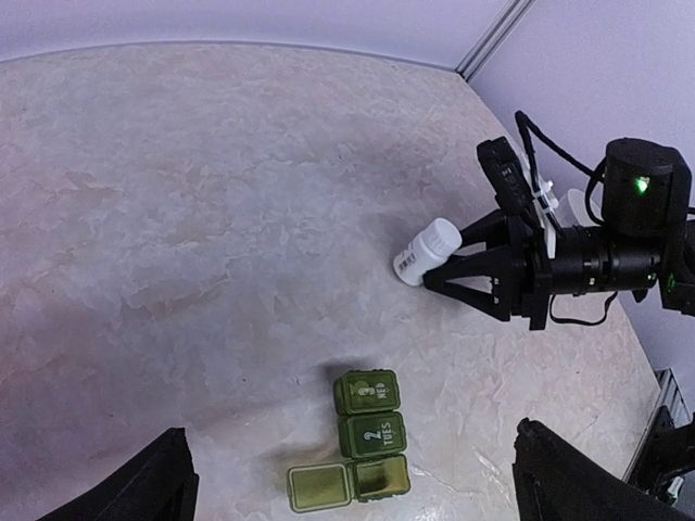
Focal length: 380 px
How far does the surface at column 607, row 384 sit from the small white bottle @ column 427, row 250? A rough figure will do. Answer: 34 cm.
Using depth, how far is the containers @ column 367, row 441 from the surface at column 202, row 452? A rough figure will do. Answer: 10 cm.
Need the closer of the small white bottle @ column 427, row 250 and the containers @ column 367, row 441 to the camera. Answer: The containers.
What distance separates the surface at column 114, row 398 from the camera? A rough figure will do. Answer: 19 cm.
